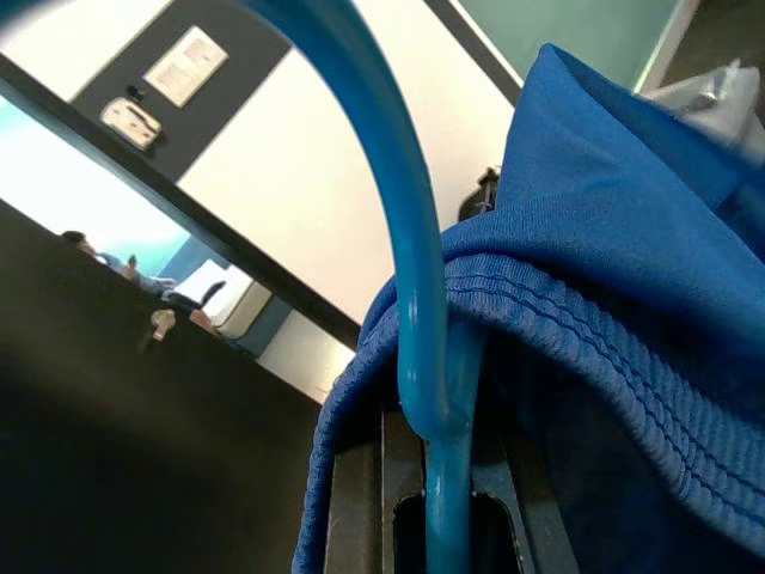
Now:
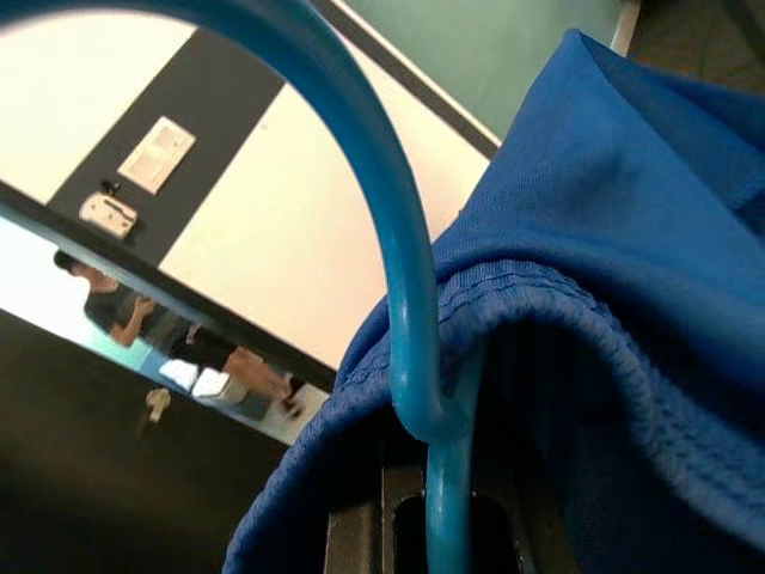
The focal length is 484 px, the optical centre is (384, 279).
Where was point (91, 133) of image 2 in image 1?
[120, 34]
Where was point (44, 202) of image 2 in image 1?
[67, 100]
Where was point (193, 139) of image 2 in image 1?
[224, 55]
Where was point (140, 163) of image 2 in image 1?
[168, 73]
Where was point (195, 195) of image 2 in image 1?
[221, 115]
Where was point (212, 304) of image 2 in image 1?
[227, 229]
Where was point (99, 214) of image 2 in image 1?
[122, 121]
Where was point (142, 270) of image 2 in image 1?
[160, 185]
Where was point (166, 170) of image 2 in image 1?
[194, 84]
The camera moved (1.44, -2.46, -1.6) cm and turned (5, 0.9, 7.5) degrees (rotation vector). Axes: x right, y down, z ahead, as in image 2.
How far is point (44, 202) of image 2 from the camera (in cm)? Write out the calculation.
Same point in image 1: (67, 100)
Lens distortion: small
Corrected for the turn = (67, 100) rotated by (-5, -0.9, -7.5) degrees = (46, 187)
Shift in y = 187 - 202 = -15 px
Pixels from centre = 187 - 279 = -92 px
Depth = (focal length * move down - pixels from centre * move ahead) / shift = (484 * (-2.46) - (-92) * (-1.6)) / (-15) = (-1190.64 - 147.2) / (-15) = -1337.84 / (-15) = 89.2 cm
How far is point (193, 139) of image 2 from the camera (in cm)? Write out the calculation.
Same point in image 1: (224, 55)
Lens distortion: small
Corrected for the turn = (224, 55) rotated by (-5, -0.9, -7.5) degrees = (197, 125)
Shift in y = 125 - 139 = -14 px
Pixels from centre = 125 - 279 = -154 px
Depth = (focal length * move down - pixels from centre * move ahead) / shift = (484 * (-2.46) - (-154) * (-1.6)) / (-14) = (-1190.64 - 246.4) / (-14) = -1437.04 / (-14) = 102.6 cm
